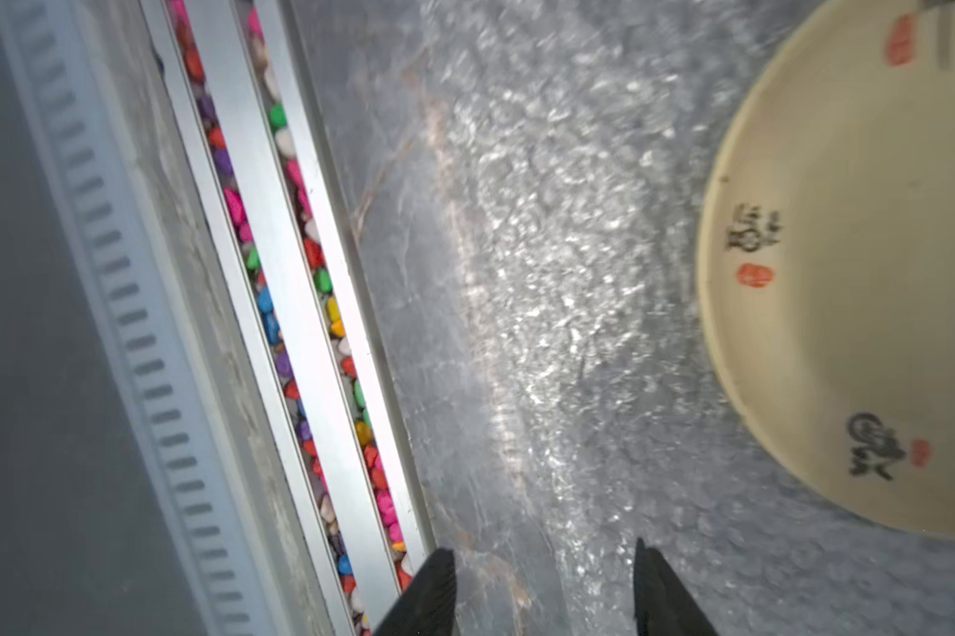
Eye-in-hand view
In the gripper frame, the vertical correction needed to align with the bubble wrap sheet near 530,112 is 9.1 cm up.
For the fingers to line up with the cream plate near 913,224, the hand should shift 11.3 cm to the right.
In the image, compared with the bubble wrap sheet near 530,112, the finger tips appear lower.
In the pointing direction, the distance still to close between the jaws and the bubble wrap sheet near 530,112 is 9.2 cm.
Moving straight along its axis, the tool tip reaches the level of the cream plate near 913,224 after 6.4 cm.
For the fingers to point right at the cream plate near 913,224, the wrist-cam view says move up.
